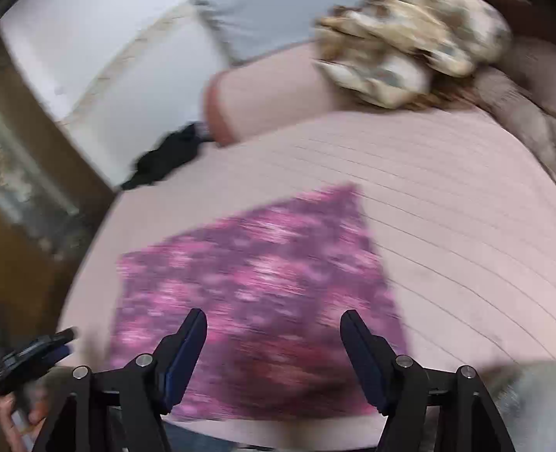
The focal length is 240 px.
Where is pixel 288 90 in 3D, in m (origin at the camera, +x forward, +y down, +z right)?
(0.577, -0.375, 0.030)

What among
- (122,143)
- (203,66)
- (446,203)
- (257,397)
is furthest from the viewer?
(122,143)

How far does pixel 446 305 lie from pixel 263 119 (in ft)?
2.070

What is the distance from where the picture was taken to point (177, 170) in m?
0.734

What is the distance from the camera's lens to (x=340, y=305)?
0.230 metres

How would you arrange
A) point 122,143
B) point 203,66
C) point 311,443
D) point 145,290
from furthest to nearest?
1. point 122,143
2. point 203,66
3. point 145,290
4. point 311,443

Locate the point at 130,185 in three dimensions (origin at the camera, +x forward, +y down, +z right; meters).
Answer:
(0.811, -0.174, -0.585)

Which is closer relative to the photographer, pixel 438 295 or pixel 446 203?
pixel 438 295

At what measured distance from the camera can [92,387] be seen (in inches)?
1.89

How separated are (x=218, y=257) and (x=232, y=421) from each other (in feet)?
0.717

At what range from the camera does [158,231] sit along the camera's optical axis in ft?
1.688

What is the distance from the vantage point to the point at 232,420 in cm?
19.5

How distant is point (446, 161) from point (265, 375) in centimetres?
41.4

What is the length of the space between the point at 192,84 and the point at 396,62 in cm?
77.4

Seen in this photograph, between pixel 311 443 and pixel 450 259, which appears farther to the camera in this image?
pixel 450 259

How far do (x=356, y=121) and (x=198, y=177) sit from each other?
439 millimetres

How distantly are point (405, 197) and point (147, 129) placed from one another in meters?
1.140

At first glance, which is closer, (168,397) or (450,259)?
(168,397)

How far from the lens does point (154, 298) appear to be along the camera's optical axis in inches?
13.48

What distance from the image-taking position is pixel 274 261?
305mm

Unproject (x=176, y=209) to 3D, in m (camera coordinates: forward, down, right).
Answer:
(0.548, -0.044, -0.248)

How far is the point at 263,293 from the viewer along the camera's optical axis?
0.284 meters

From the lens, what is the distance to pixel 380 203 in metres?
0.319
